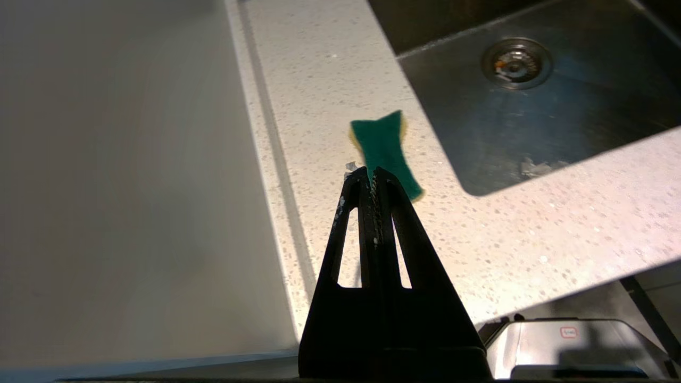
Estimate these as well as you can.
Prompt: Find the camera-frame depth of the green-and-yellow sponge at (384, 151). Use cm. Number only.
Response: 34.4

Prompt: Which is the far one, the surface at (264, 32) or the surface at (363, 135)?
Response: surface at (264, 32)

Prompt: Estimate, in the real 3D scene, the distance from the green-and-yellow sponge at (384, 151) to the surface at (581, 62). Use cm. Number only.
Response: 49.2

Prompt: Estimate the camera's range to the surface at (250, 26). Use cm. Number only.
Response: 47.5

